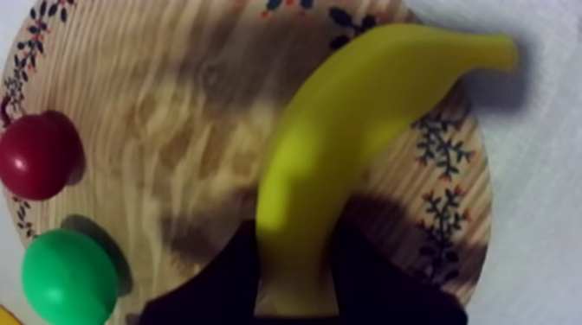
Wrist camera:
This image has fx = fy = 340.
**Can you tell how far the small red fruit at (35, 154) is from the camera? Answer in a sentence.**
It's roughly 14.0 cm from the lens.

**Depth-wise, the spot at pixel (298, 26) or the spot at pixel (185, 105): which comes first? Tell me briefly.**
Should be the spot at pixel (298, 26).

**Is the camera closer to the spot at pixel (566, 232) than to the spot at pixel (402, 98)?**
nope

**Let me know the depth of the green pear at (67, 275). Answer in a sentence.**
Its depth is about 15.0 cm.

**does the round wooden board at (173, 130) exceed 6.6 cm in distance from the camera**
yep

